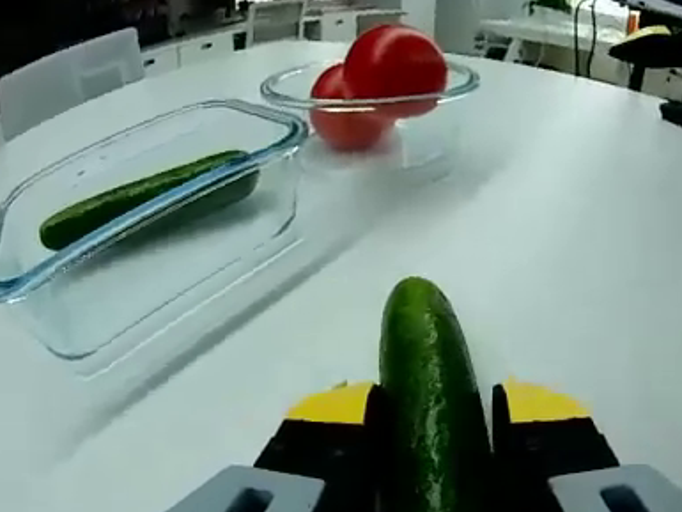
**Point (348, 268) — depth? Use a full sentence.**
Judging by eye, point (348, 268) is 19.0 centimeters from the camera.

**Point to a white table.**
(636, 231)

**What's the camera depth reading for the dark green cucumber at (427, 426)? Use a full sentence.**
In this image, the depth of the dark green cucumber at (427, 426) is roughly 8.6 centimeters.

